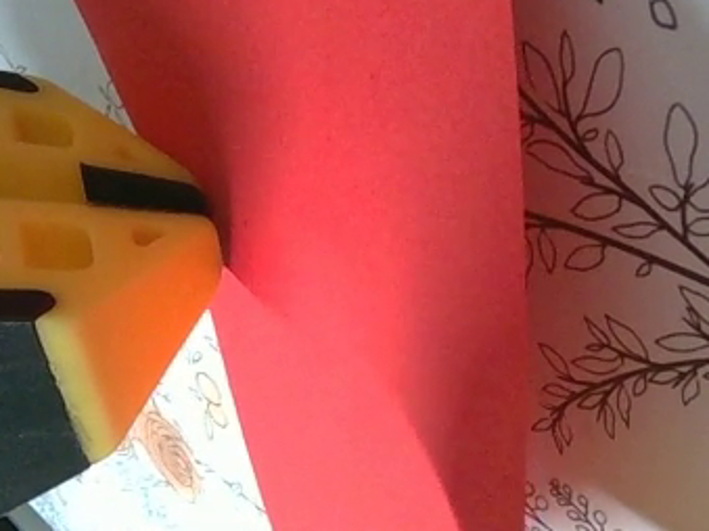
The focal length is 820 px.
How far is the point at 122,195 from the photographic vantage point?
139mm

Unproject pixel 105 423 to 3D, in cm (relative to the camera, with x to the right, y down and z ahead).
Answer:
(-3.8, 2.4, 12.6)

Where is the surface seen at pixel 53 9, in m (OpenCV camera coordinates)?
(-0.061, -0.052, 0.165)

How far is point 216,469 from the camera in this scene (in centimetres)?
19.2

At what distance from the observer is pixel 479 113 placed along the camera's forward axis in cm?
8.5

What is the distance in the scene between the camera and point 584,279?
0.092 m

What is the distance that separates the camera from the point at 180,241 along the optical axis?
131 mm

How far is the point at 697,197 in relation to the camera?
0.078m

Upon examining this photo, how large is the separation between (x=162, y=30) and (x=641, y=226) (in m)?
0.083

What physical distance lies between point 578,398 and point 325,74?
0.051 meters

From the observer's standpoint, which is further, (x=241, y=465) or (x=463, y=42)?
(x=241, y=465)

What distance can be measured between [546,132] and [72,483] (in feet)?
0.853

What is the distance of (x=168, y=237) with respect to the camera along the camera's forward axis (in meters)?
0.130

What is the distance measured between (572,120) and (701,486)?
4.3cm

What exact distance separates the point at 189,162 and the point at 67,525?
0.778 ft

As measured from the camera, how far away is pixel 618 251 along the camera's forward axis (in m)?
0.087

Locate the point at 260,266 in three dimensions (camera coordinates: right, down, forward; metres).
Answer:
(-0.015, 0.000, 0.134)

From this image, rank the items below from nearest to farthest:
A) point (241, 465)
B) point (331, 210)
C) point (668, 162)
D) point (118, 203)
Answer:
point (668, 162) < point (331, 210) < point (118, 203) < point (241, 465)

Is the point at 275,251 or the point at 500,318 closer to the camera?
the point at 500,318

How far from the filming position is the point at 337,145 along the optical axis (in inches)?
4.17

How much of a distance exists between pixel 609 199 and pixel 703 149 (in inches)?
0.47

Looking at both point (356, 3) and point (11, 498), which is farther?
point (11, 498)

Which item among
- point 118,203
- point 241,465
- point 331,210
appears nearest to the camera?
point 331,210
